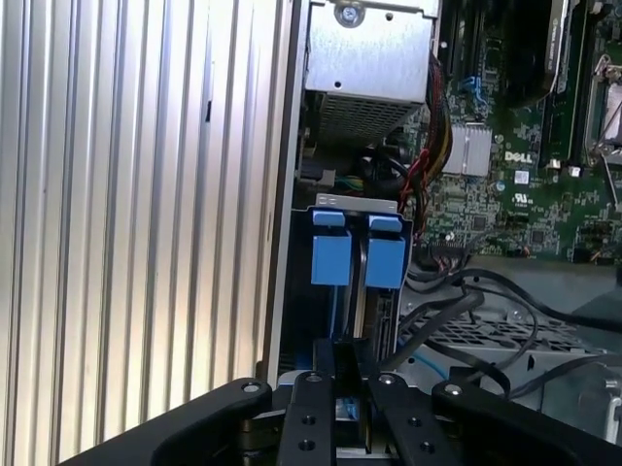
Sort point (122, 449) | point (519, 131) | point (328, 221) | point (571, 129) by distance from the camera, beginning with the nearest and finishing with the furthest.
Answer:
point (122, 449), point (328, 221), point (571, 129), point (519, 131)

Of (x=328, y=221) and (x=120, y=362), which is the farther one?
(x=120, y=362)

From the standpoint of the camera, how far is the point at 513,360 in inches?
10.79

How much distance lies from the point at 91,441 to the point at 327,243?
0.320 metres

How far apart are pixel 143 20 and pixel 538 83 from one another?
1.097 ft

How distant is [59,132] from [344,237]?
29.0 cm

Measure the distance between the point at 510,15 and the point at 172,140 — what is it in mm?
323

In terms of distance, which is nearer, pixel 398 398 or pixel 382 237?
pixel 398 398

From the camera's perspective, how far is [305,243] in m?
0.217

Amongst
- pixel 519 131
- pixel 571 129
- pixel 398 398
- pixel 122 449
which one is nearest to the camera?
pixel 122 449

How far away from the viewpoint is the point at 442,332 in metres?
0.304

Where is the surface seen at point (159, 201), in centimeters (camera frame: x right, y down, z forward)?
(-13.7, -3.4, 35.0)

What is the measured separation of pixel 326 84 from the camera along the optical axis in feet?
0.630

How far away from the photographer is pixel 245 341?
14.36 inches

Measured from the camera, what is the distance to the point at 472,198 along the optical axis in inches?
13.69

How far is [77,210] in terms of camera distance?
1.125 feet

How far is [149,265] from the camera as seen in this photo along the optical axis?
35.2 cm

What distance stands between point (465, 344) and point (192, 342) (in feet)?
0.777

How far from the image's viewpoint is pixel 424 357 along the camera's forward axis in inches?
10.65

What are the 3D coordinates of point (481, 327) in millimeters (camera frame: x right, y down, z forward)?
(148, 77, 330)

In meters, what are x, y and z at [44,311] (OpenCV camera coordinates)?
(-0.241, 0.066, 0.344)

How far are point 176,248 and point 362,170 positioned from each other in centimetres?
18.3

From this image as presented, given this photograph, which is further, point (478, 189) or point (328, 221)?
point (478, 189)
